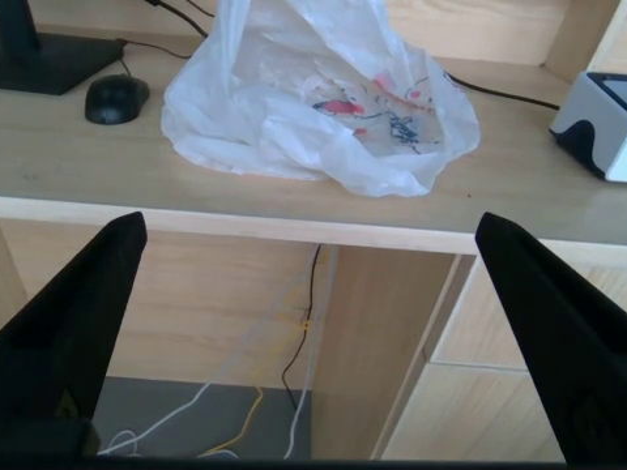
1. Tell me if point x=158, y=436 is nearer to the camera than 60 inches. Yes or no?
Yes
2. How far away does point x=76, y=29 sit from the point where this was shot? Use inches. Number only.
25.1
3. Find the bag. Give the pixel, then the depth in inches. (Use 'can't see it' if it's out of view.)
x=310, y=90, 19.8 inches
